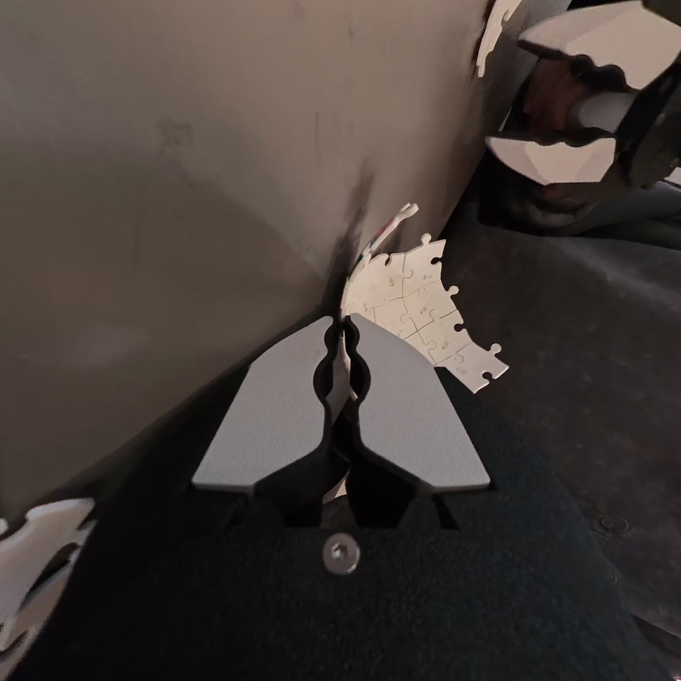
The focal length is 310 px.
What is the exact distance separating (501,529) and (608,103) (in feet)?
0.893

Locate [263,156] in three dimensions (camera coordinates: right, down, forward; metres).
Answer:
(-0.017, -0.040, 0.067)

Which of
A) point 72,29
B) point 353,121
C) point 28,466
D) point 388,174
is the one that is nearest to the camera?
point 72,29

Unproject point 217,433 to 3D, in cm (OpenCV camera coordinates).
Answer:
(-3.0, 2.2, 7.4)

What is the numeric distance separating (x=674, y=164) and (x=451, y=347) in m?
0.198

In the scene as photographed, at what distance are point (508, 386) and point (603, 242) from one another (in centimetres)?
18.0

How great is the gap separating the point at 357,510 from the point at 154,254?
0.930 feet

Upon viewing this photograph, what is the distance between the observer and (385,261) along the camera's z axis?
0.171m

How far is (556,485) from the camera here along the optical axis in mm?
62

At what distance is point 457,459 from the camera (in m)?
0.067

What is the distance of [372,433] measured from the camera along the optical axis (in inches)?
2.91

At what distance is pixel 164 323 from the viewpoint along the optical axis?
0.218ft

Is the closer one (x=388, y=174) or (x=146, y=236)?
(x=146, y=236)

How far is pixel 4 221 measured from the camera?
0.038 metres

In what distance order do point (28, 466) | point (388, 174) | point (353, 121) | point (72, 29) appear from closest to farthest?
point (72, 29)
point (28, 466)
point (353, 121)
point (388, 174)

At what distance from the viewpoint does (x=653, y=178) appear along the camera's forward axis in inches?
8.19

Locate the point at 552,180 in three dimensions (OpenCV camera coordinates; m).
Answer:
(0.137, -0.103, 0.196)

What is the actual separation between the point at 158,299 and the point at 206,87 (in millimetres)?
38

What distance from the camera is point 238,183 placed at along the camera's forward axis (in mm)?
65

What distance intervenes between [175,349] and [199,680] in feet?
0.187

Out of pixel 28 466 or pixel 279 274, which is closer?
pixel 28 466

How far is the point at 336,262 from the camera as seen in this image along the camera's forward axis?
128 millimetres
